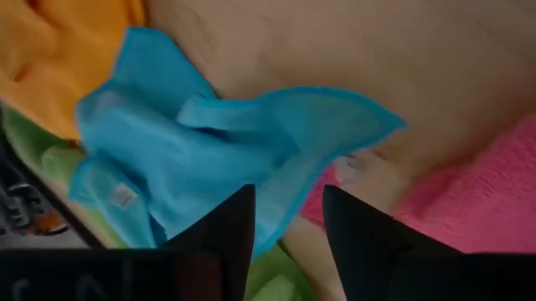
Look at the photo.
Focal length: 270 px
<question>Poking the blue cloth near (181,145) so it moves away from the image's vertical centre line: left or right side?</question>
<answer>right</answer>
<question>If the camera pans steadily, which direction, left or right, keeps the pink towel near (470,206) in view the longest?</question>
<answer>right</answer>
